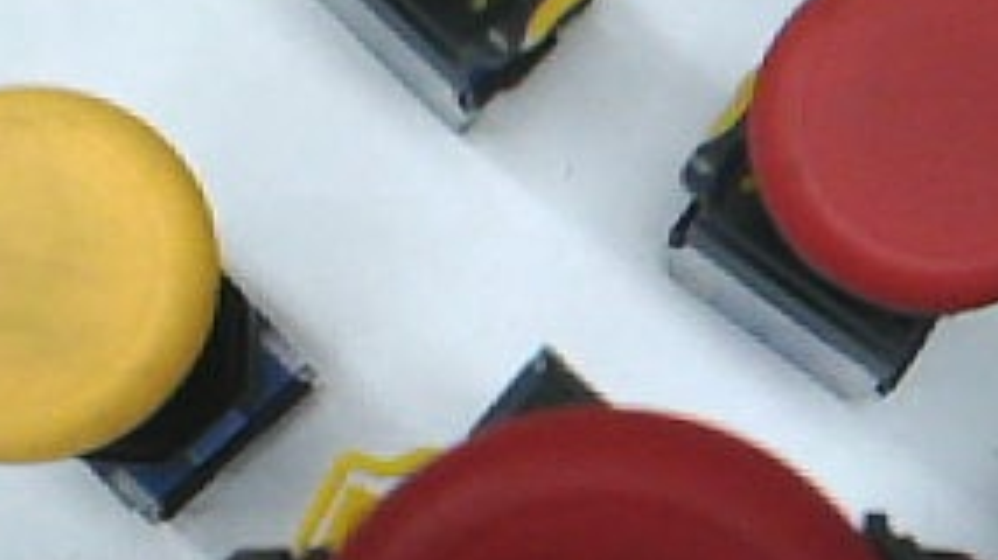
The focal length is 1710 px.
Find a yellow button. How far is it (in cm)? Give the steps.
Pixel: (19, 253)
Edges: (24, 89), (24, 460)
Apparent span = 460 - 89 = 371 px
Real span ≈ 3.7 cm
Depth = focal length * real span / apparent span = 1710 * 3.7 / 371 = 17.1 cm
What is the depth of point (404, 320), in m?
0.248
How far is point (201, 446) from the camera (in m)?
0.215
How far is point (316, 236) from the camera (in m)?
0.250
